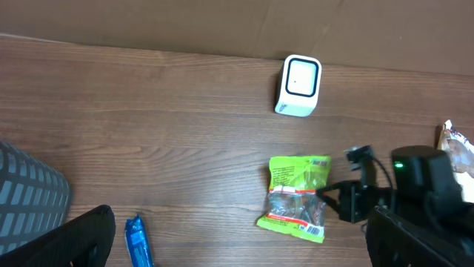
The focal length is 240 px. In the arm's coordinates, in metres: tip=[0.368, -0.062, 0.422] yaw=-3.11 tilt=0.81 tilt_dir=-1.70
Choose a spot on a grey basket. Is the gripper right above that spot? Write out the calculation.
Grey basket: at (35, 190)
Going straight down, the gripper lands at: (202, 219)
Error right in the image ≈ -0.239 m
Error up in the image ≈ 0.036 m
Image right, in the arm's axes = (cos(yaw), sin(yaw)) = (cos(-3.11), sin(-3.11)) = (-1.000, -0.032)
Image up, in the arm's axes = (-sin(yaw), cos(yaw)) = (0.032, -1.000)
Move = error right * image right + error up * image up = -0.239 * (-1.000, -0.032) + 0.036 * (0.032, -1.000) = (0.240, -0.028) m
New position = tip + move = (0.368, -0.062) + (0.240, -0.028) = (0.608, -0.090) m
Length of the move = sqrt(0.240^2 + (-0.028)^2) = 0.242 m
Lined up (within 0.02 m)? 0.242 >= 0.02, so no
